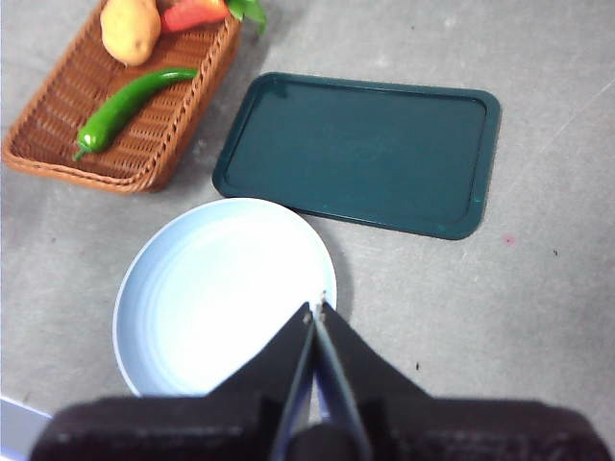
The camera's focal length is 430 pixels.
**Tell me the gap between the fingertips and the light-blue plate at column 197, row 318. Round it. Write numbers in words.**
Eleven inches.

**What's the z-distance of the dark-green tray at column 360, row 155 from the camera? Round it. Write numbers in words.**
Seventeen inches.

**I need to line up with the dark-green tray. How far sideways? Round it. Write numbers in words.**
Two inches right.

